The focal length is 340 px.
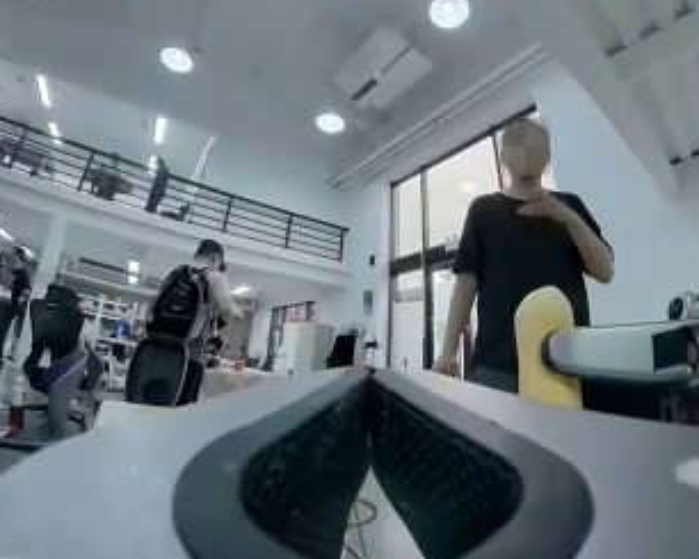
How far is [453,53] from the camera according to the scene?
4.763 metres

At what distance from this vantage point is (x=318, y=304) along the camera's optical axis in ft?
25.725

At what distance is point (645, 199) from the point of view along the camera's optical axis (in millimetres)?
2782

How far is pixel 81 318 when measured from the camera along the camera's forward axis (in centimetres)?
240.4

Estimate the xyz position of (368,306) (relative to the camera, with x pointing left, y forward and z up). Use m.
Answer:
(-0.366, 6.614, -0.528)

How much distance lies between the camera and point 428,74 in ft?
16.758

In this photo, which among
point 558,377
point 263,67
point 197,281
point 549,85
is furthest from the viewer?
point 263,67

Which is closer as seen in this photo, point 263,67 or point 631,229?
point 631,229

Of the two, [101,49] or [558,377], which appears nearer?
[558,377]

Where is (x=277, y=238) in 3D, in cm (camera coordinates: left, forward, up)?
(145.3, 684.4, 80.1)

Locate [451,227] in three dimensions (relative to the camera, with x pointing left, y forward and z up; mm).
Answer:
(-1685, 5504, 836)

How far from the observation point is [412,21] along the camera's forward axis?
4273mm

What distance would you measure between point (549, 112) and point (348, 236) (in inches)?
189.53

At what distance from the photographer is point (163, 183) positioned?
5740mm

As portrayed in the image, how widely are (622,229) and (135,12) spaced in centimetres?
773.9

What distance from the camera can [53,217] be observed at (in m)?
4.427

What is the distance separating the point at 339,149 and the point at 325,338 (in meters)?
4.160

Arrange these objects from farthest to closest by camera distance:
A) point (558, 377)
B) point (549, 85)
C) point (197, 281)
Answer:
point (549, 85) → point (197, 281) → point (558, 377)

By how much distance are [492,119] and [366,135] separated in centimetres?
272.6

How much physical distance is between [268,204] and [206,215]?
50.12 inches

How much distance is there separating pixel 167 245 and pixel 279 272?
209.8 cm

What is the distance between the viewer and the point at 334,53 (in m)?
5.005
